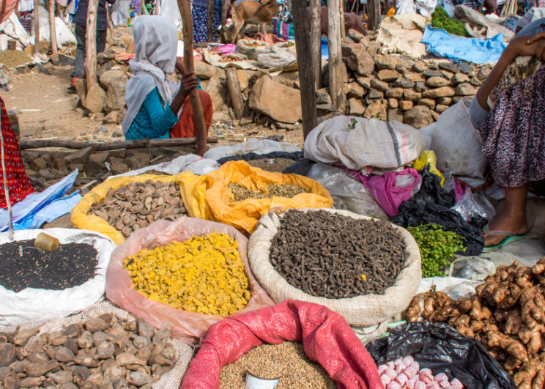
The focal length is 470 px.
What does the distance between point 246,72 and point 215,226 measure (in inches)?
183

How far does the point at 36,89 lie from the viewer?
28.3ft

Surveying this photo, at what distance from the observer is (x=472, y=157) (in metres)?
2.92

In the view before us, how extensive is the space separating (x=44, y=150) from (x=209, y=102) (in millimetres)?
1780

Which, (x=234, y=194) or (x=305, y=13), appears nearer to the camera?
(x=234, y=194)

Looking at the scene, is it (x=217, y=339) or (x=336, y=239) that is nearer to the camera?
(x=217, y=339)

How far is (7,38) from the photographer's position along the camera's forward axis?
37.2ft

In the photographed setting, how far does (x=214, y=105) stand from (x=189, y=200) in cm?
402

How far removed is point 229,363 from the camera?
1.87m

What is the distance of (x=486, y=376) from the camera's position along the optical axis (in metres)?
1.71

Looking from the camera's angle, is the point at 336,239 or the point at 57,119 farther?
the point at 57,119

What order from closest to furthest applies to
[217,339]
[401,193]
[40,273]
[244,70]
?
1. [217,339]
2. [40,273]
3. [401,193]
4. [244,70]

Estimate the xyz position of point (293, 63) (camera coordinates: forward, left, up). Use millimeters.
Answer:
(7011, -320, 1979)

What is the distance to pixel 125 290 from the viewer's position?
7.14ft

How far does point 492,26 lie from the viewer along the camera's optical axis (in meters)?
7.26

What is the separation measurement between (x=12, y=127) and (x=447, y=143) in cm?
304

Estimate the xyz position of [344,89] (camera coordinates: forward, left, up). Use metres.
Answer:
(6.24, -0.98, 1.43)

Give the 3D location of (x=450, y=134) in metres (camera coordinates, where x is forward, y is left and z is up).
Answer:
(3.01, -1.17, 0.40)

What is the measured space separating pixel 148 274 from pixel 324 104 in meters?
4.24

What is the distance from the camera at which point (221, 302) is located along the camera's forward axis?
2.16 metres

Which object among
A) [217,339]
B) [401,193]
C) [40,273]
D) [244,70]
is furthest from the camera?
[244,70]

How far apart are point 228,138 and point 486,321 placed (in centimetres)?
447

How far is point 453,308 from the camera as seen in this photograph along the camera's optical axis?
215 centimetres
